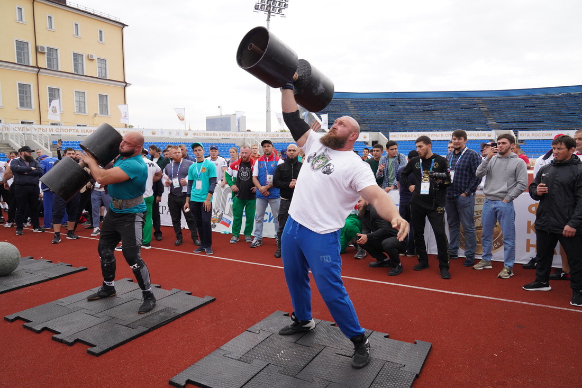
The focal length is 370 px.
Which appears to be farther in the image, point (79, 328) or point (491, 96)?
point (491, 96)

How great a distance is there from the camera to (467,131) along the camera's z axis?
111 ft

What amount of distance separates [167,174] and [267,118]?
21.7 metres

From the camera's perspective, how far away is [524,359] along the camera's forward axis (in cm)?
320

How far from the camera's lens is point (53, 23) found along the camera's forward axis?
3036 centimetres

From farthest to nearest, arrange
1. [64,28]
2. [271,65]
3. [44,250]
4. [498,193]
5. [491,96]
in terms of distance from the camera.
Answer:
[491,96] → [64,28] → [44,250] → [498,193] → [271,65]

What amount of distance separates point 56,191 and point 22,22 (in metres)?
33.4

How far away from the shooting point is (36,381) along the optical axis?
9.46ft

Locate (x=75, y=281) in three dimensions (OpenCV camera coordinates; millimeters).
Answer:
(-3150, 1275, 5340)

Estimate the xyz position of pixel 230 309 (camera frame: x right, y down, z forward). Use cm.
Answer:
(-71, 137, 431)

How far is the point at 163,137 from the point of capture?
26.5 metres

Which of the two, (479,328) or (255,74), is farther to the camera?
(479,328)

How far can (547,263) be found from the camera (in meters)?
4.81

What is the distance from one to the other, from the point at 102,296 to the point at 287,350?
2.64 m

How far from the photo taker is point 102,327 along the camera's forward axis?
3801mm

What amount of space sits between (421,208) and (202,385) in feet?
14.0

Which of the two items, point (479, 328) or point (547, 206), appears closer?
point (479, 328)

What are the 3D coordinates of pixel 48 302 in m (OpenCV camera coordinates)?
(-2.99, 1.34, 4.52)

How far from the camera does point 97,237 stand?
27.4ft

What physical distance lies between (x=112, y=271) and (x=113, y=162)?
8.18ft

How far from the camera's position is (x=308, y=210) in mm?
3021

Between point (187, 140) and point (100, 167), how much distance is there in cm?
2409

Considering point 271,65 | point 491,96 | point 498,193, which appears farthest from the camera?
point 491,96
